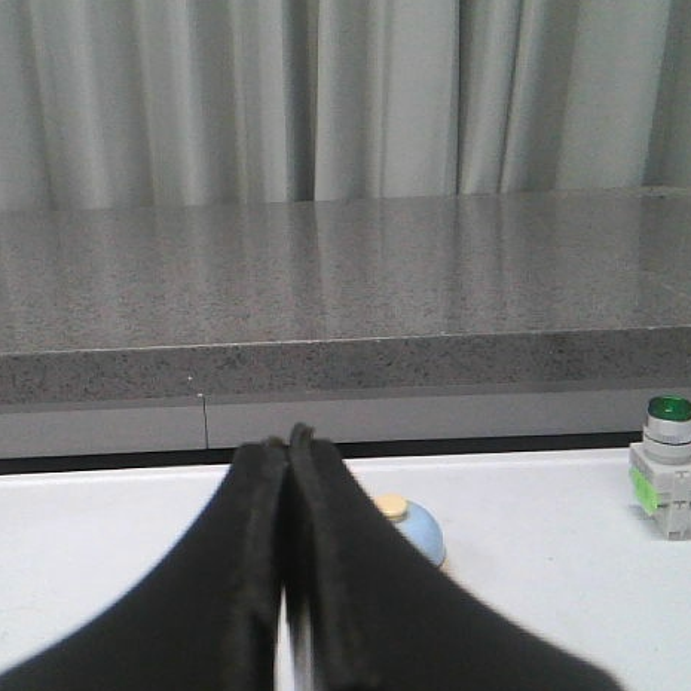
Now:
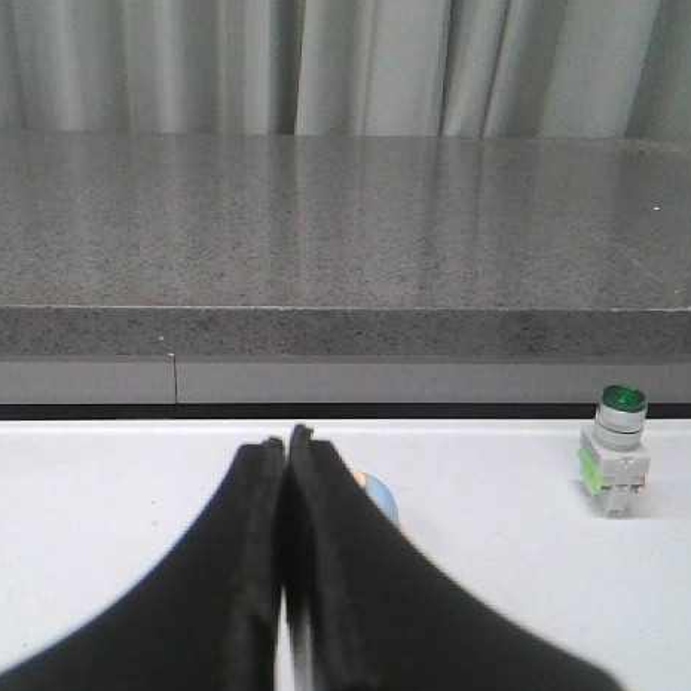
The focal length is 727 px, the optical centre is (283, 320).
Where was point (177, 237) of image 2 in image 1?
[203, 288]
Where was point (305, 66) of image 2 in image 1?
[321, 135]
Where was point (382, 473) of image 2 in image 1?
[428, 506]
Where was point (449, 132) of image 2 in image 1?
[466, 191]
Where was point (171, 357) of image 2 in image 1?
[200, 398]
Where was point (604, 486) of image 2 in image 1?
[660, 504]
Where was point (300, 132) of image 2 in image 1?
[319, 198]
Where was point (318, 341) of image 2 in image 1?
[349, 374]
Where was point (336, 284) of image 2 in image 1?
[364, 319]
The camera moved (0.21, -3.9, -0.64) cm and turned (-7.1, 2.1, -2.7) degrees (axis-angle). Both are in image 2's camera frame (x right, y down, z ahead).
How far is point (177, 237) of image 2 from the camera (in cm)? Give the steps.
Same point in image 1: (203, 288)
Lens distortion: small
Corrected for the turn = (203, 288) rotated by (7.1, -2.1, 2.7) degrees = (178, 192)
Parallax in y = 192 - 237 = -45 px
Pixels from centre = 192 - 320 = -128 px
Depth = (focal length · move down - pixels from centre · move ahead) / parallax = (727 · (-3.9) - (-128) · (-0.64)) / (-45) = (-2835.3 - 81.92) / (-45) = -2917.22 / (-45) = 64.8 cm
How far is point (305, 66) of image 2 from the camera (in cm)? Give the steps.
Same point in image 1: (321, 135)
Lens distortion: small
Corrected for the turn = (321, 135) rotated by (7.1, -2.1, 2.7) degrees = (306, 37)
Parallax in y = 37 - 66 = -29 px
Pixels from centre = 37 - 320 = -283 px
Depth = (focal length · move down - pixels from centre · move ahead) / parallax = (727 · (-3.9) - (-283) · (-0.64)) / (-29) = (-2835.3 - 181.12) / (-29) = -3016.42 / (-29) = 104.0 cm
